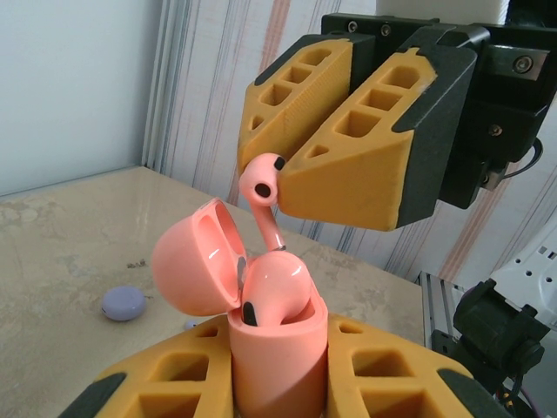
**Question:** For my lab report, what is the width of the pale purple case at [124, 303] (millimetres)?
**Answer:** Something like 49 mm.

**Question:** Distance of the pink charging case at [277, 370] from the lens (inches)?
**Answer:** It's roughly 2.6 in from the lens.

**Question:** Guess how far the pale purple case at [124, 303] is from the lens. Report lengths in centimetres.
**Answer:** About 40.7 cm.

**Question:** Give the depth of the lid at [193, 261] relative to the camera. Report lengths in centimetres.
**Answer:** The depth is 6.4 cm.

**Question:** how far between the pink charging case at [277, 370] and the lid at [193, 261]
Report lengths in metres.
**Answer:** It comes to 0.026 m.

